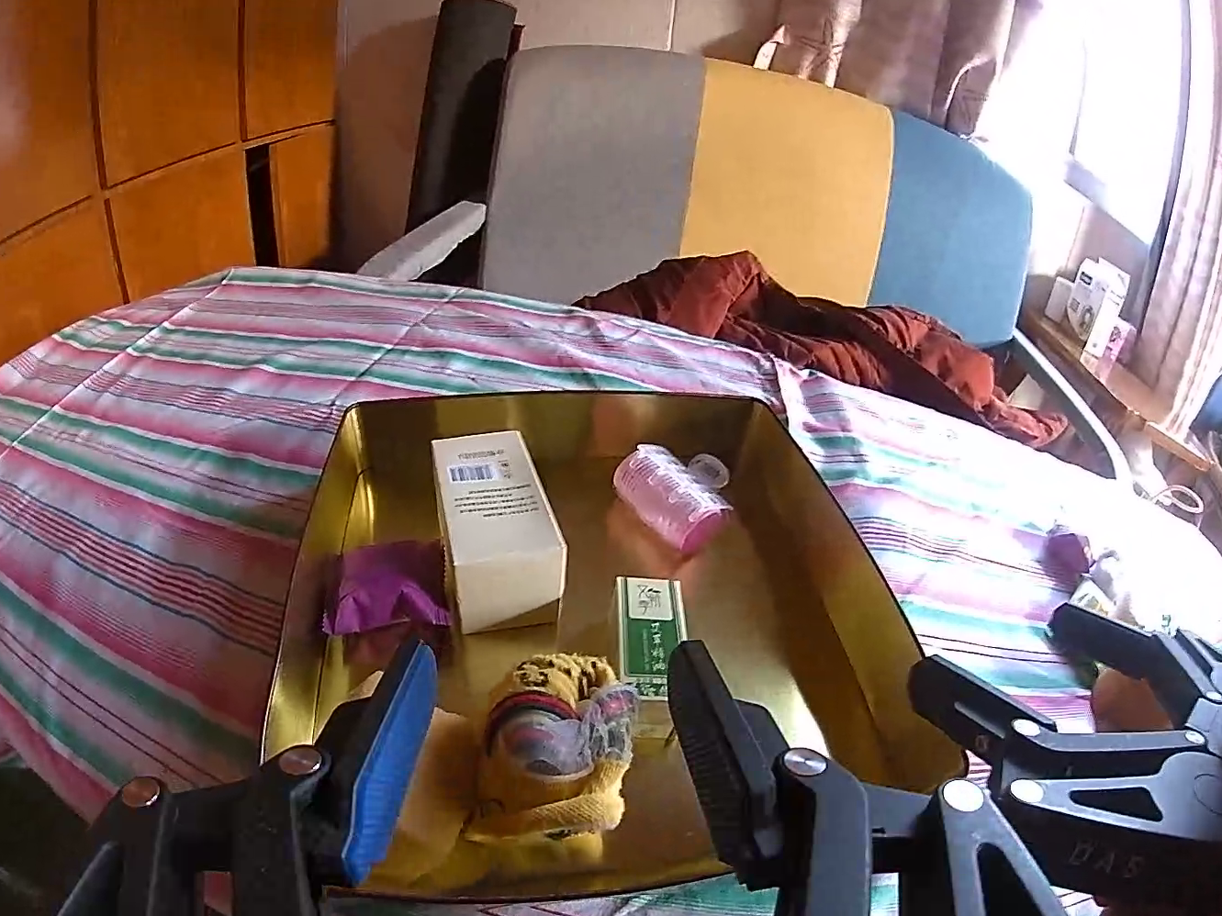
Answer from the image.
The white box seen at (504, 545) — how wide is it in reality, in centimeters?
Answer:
It measures about 5.3cm.
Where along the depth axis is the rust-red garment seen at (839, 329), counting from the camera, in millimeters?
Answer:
Approximately 616mm.
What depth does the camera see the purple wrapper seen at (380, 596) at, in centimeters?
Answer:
Roughly 25.5cm.
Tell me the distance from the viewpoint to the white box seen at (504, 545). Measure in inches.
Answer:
Roughly 9.8in.
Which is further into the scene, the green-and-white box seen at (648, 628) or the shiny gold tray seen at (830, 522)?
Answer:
I think the shiny gold tray.
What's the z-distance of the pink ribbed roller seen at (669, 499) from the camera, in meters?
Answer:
Its depth is about 0.312m.
